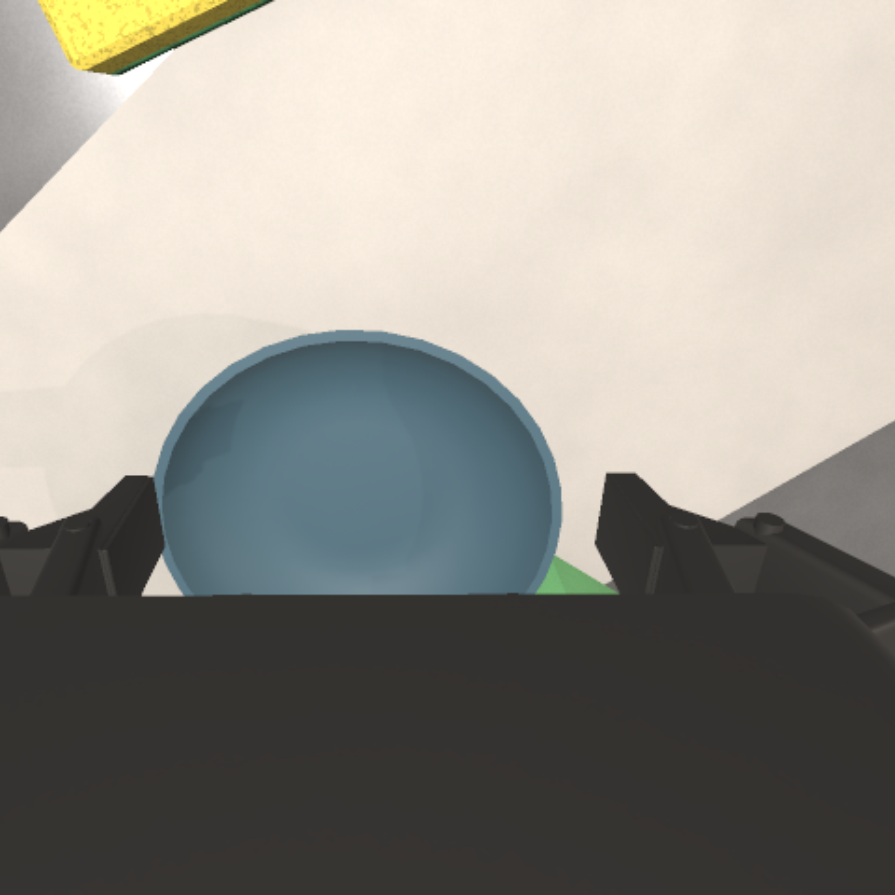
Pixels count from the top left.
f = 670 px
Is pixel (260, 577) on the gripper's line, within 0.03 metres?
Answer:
nope
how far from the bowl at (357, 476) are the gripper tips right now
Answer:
7.5 centimetres
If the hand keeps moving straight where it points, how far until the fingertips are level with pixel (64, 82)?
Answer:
7.5 centimetres
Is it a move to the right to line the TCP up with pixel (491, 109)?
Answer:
yep
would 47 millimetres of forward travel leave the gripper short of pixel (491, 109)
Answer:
yep
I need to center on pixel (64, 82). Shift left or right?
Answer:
left
